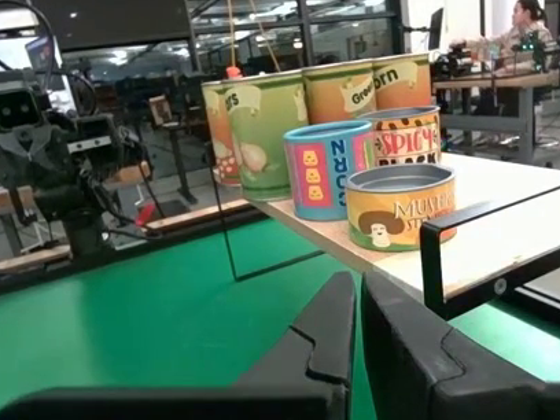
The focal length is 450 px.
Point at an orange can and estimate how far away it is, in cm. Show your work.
Position in the image: (402, 84)
Endpoints: (375, 84), (430, 78)
Apparent size = sqrt((430 - 375)**2 + (84 - 78)**2) = 55 px
Actual size ~ 5.2 cm
Depth = focal length * actual size / apparent size = 450 * 5.2 / 55 = 42.5 cm
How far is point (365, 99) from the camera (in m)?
0.377
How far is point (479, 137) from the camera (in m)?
3.902
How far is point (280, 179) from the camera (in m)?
0.363
